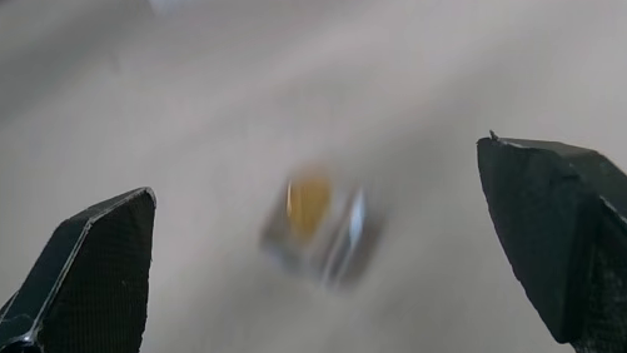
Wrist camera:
Q: How wide does the gold coin measure? (Unit: cm) Use a full sentence.
A: The width across the gold coin works out to 1.6 cm.
Q: What's the depth to the gold coin? (Unit: cm) Use a full sentence.
A: From the lens, the gold coin is about 19.0 cm away.
